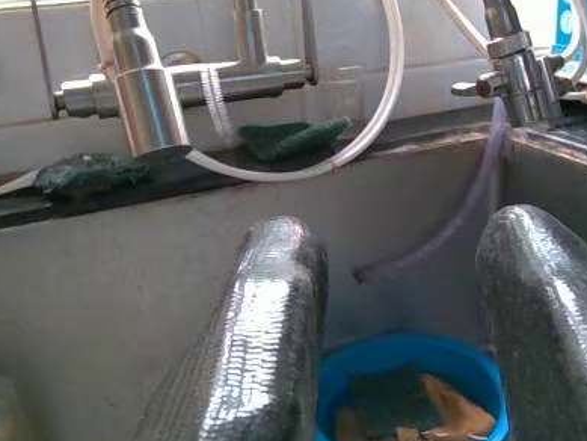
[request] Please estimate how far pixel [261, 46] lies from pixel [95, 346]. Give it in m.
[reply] The distance is about 0.250 metres.
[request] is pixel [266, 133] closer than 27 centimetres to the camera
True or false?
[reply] False.
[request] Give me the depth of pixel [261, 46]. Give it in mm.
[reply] Close to 441 millimetres.
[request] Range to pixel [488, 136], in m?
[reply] It's roughly 0.496 metres from the lens.
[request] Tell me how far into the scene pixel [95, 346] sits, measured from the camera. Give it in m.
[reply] 0.453 metres from the camera.
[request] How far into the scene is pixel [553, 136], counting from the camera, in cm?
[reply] About 44.1 centimetres from the camera.
